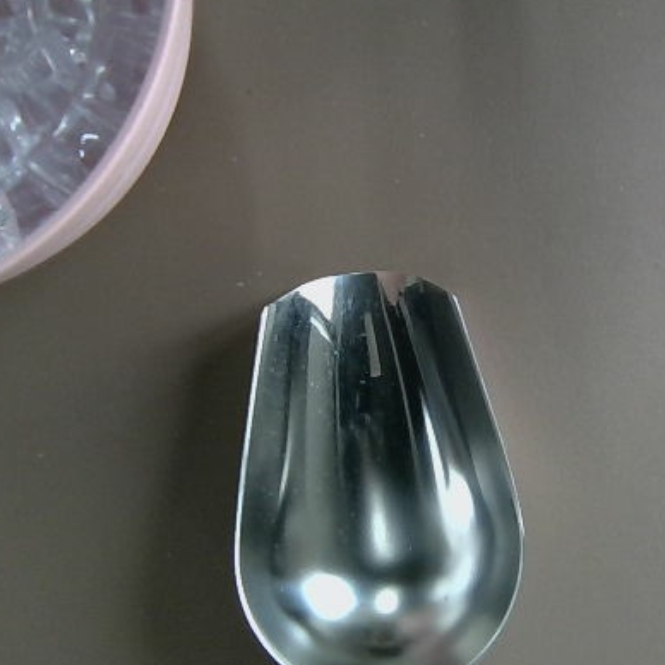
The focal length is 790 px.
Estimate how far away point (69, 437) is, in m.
0.305
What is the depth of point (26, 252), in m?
0.206
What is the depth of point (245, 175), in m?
0.304
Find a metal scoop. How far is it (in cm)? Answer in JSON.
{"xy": [379, 525], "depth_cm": 28.5}
